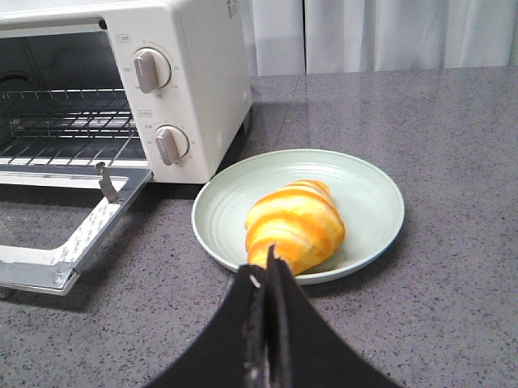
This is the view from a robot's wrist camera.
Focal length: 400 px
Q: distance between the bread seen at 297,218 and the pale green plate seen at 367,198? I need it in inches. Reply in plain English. 4.9 inches or so.
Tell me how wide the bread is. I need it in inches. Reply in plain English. About 3.0 inches.
